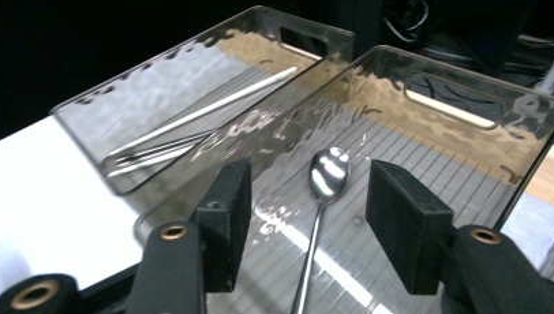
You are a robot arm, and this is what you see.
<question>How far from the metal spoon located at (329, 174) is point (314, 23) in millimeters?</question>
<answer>179 millimeters</answer>
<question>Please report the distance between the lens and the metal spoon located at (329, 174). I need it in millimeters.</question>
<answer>248 millimeters</answer>
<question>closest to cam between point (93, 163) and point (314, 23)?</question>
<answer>point (93, 163)</answer>
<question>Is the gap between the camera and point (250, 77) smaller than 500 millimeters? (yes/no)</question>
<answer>yes</answer>
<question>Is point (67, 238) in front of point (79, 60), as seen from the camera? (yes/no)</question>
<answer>yes</answer>
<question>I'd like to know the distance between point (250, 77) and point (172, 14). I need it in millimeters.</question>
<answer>543 millimeters</answer>
